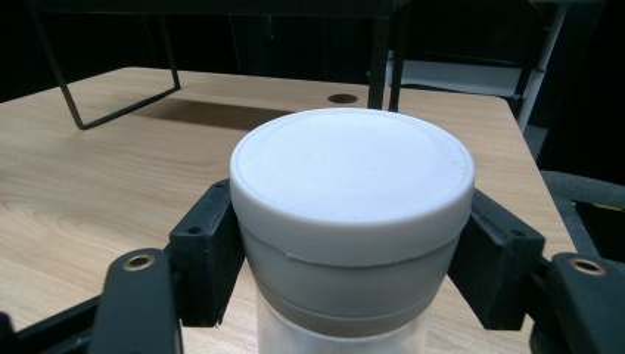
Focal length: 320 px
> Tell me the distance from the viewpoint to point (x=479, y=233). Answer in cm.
7.2
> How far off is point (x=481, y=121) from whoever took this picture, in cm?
39.8
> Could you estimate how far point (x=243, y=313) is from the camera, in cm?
18.6
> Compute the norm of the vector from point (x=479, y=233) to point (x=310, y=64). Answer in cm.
223.1
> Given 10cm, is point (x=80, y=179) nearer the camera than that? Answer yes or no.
No
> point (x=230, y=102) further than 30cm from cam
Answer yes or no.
Yes
